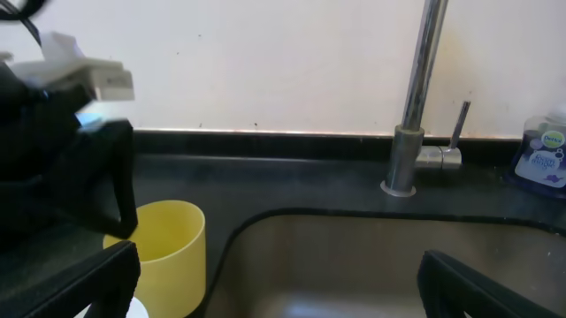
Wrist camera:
The lateral shift required before the jaws line up with the faucet is 16.8 centimetres right.
Compared with the jaws, the yellow cup is off to the left.
Along where the gripper points, the separation between its tips and the faucet is 26.7 centimetres.
From where the picture was taken, the yellow cup is about 26.9 centimetres away.
